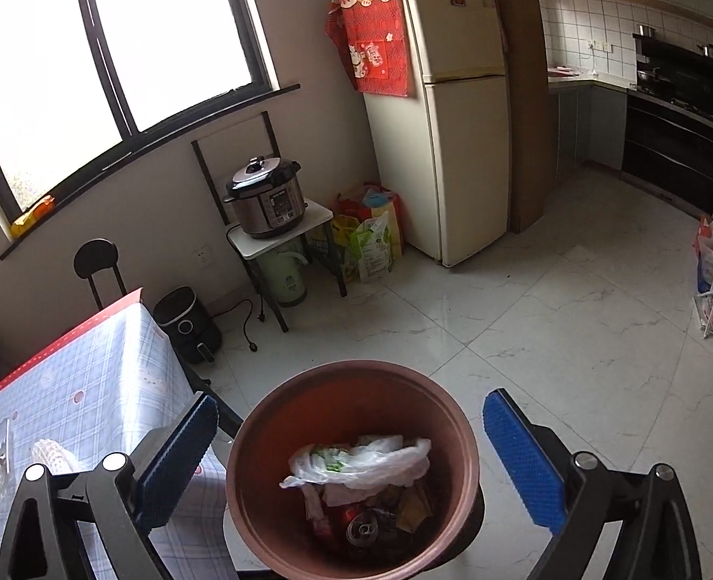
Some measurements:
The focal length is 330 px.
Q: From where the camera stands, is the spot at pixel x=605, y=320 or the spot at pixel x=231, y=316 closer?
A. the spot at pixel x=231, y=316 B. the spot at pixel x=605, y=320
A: B
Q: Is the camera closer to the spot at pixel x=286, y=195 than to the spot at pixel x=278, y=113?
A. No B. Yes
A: B
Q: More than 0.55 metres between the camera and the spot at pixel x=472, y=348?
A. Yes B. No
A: A
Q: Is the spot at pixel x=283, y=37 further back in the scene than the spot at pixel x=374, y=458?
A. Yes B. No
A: A
